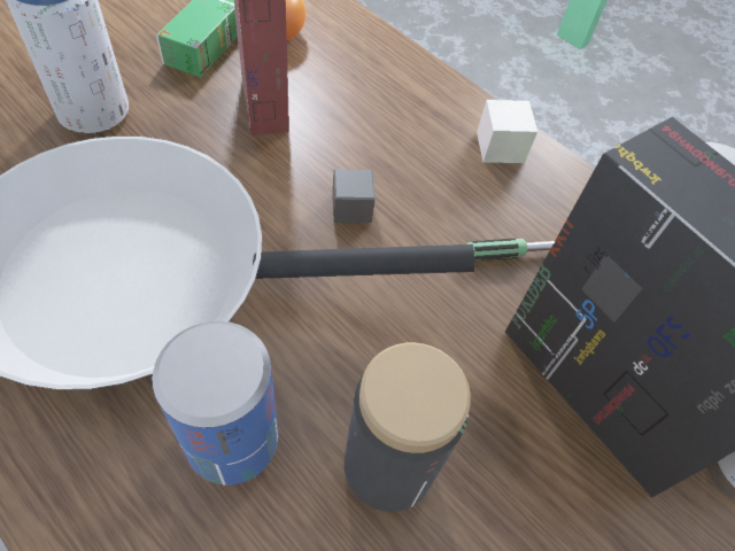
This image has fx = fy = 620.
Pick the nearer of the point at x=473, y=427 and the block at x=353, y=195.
The point at x=473, y=427
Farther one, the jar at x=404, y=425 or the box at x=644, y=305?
The box
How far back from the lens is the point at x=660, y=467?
About 42.9 centimeters
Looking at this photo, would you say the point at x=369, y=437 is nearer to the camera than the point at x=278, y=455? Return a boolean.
True
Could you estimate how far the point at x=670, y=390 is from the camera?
About 38.8 centimeters
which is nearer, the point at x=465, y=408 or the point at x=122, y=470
The point at x=465, y=408
